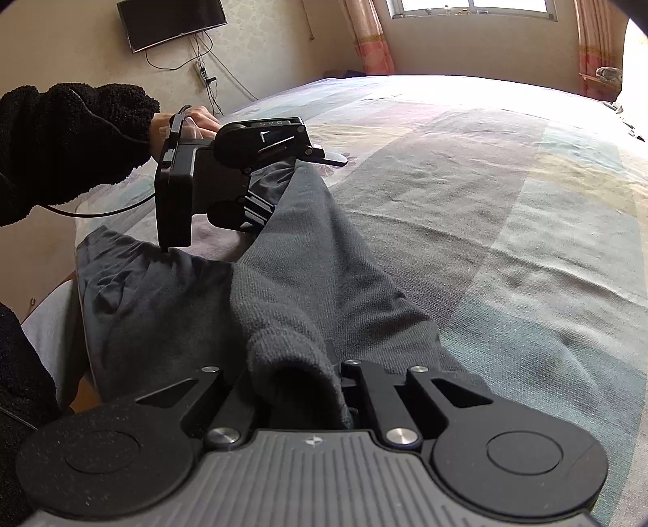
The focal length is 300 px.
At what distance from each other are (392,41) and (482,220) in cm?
263.9

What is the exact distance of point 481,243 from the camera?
250 millimetres

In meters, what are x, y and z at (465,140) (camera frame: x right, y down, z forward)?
(0.258, -0.237, 0.429)

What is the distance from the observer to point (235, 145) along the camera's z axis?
0.248 metres

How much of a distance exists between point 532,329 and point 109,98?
0.476 m

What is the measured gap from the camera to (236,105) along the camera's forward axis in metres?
1.977

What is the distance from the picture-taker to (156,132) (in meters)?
0.289

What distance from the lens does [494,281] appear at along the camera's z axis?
21.6 cm

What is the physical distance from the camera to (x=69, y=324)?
1.402ft

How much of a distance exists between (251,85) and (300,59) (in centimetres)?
59.1

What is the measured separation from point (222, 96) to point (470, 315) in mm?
2306

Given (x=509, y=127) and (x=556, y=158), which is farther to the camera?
(x=509, y=127)

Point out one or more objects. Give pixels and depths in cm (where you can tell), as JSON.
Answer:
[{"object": "grey garment", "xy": [292, 260]}, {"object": "bed", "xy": [506, 203], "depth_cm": 28.4}]

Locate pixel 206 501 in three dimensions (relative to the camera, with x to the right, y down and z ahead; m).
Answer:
(-0.019, 0.038, 0.039)

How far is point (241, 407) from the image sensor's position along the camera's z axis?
70mm

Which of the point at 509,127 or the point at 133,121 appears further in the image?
the point at 509,127

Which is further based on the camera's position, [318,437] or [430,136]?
[430,136]

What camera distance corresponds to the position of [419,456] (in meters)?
0.052
